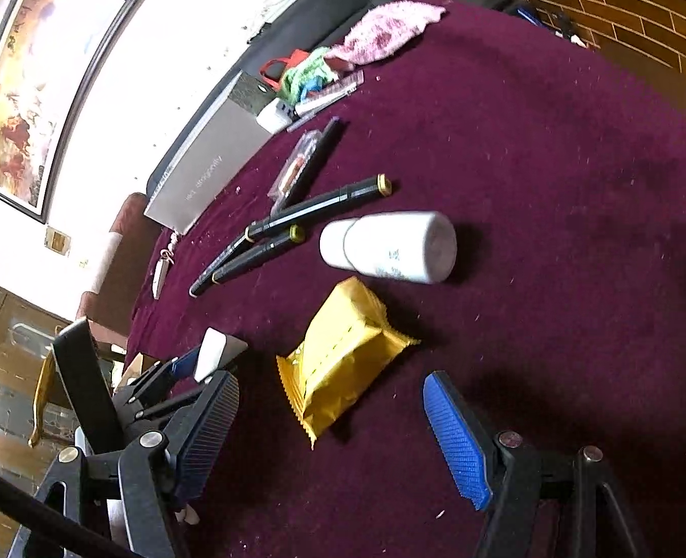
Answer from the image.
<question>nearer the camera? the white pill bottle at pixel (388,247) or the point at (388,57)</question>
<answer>Closer: the white pill bottle at pixel (388,247)</answer>
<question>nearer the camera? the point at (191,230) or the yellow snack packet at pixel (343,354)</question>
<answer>Closer: the yellow snack packet at pixel (343,354)</answer>
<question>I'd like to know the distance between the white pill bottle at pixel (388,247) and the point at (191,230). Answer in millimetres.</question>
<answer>approx 503 mm</answer>
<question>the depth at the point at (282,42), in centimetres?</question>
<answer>It's 110.6 cm away.</answer>
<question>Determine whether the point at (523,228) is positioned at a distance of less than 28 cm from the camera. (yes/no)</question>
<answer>Yes.</answer>
